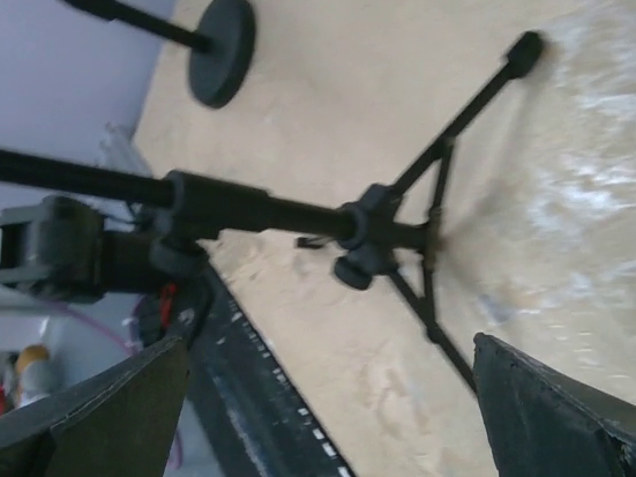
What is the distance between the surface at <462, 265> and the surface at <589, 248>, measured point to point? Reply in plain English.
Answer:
The estimated distance from the surface at <589, 248> to the surface at <462, 265> is 0.065 m.
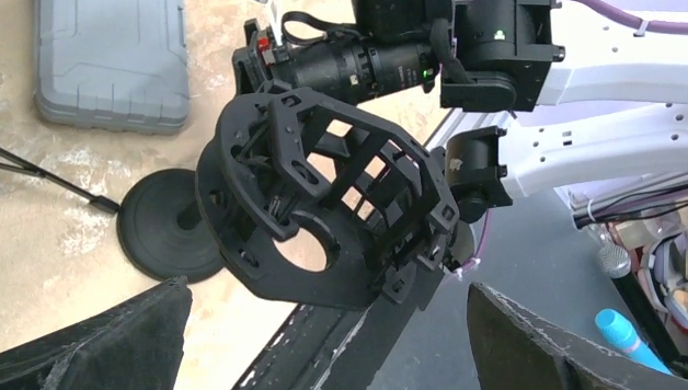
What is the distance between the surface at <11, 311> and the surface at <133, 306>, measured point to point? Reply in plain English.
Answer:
The estimated distance from the surface at <133, 306> to the surface at <11, 311> is 0.320 m.
